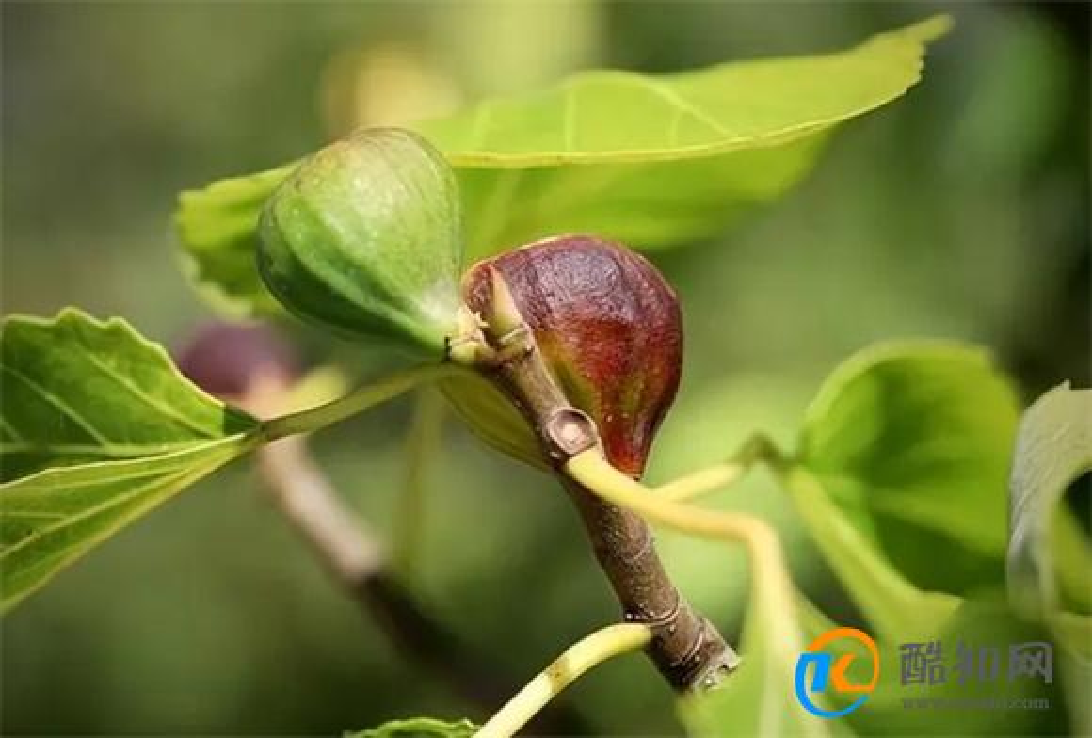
What is the maximum extent of the fig branch at (599, 518)?

~0.085 meters

Let me know whether the ripening fig at (592, 336) exceeds 0.02 meters in width. Yes or no?

yes

What's the straight distance from the ripening fig at (592, 336) over to the fig branch at (599, 518)?

~0.034 meters

